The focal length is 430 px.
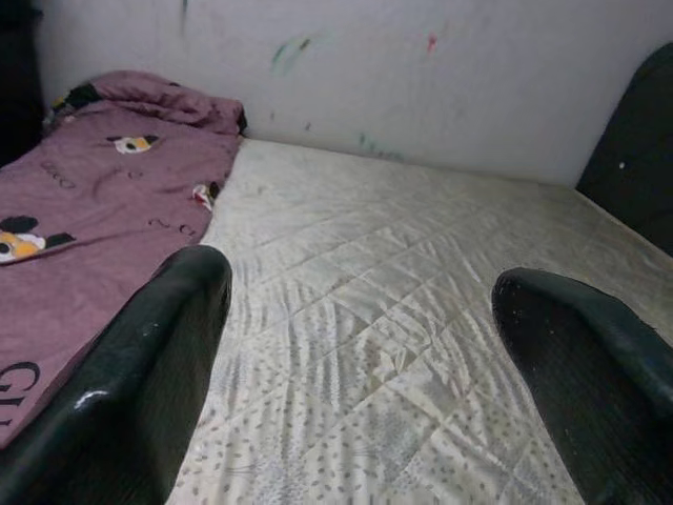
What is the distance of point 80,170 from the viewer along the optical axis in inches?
34.67

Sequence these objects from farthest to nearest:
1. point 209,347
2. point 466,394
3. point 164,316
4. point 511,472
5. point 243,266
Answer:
point 243,266 → point 466,394 → point 511,472 → point 209,347 → point 164,316

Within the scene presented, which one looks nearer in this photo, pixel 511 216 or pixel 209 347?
pixel 209 347

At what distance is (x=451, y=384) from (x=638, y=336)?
59.3 centimetres

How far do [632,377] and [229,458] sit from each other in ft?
1.58

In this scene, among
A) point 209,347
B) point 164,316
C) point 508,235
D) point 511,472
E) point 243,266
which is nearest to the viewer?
point 164,316

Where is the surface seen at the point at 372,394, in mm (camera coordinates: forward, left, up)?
(577, -44, -191)

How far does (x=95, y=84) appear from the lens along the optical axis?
3.786 feet

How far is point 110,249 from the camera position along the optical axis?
699mm

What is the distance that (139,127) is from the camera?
1108 millimetres

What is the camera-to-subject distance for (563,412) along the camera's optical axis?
3.07 inches

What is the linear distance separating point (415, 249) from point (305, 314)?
13.78 inches

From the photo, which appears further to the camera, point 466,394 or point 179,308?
point 466,394

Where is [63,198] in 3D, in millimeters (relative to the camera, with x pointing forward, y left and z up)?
(793, 514, 101)

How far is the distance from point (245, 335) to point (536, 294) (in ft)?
1.90

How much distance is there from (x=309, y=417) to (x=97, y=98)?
108.0cm

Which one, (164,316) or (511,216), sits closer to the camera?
(164,316)

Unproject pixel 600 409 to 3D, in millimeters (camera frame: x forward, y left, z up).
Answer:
(68, -42, -25)

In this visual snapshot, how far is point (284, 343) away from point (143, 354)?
0.58 m

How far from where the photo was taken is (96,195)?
826 mm

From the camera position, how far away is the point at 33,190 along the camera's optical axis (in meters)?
0.79

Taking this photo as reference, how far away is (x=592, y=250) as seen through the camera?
1136 millimetres

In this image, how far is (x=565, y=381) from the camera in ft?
0.25
